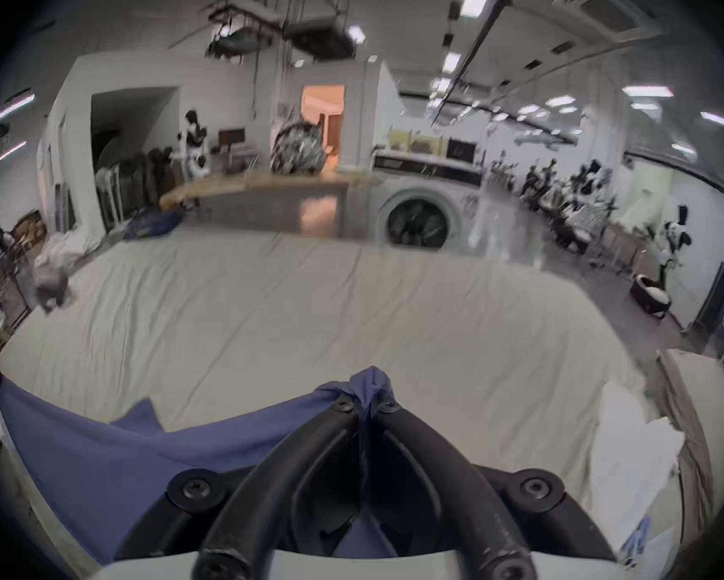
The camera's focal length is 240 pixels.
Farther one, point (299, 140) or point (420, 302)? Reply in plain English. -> It would be point (299, 140).
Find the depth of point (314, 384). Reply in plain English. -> It's roughly 35.5 centimeters from the lens.
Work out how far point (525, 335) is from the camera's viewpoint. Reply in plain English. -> 45.8 centimeters or so.
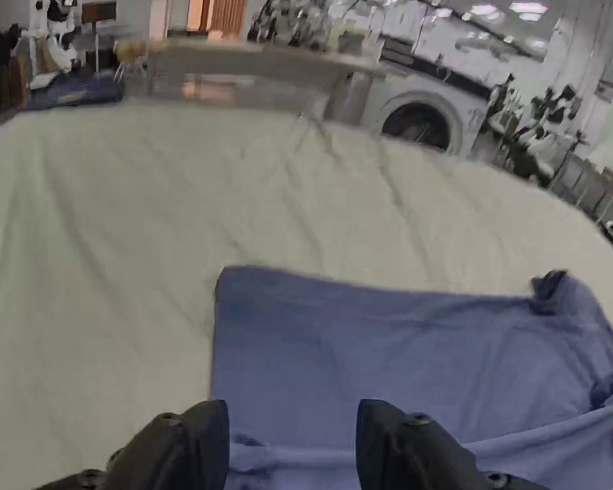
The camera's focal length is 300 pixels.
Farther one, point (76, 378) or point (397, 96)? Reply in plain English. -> It would be point (397, 96).
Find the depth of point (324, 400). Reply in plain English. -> It's roughly 21.2 centimeters from the lens.
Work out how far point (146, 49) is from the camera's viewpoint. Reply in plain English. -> 58.6 centimeters or so.
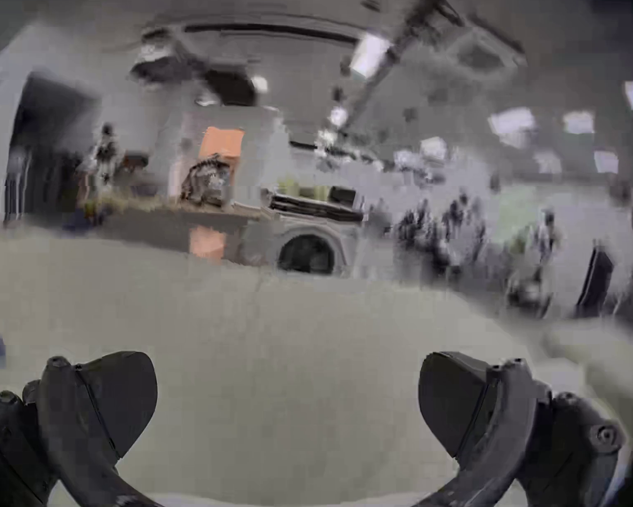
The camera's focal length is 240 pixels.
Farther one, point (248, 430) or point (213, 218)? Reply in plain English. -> It would be point (213, 218).
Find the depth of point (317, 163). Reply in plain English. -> It's roughly 759.3 centimeters from the lens.
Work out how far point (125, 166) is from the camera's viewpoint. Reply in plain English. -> 369.8 centimeters or so.
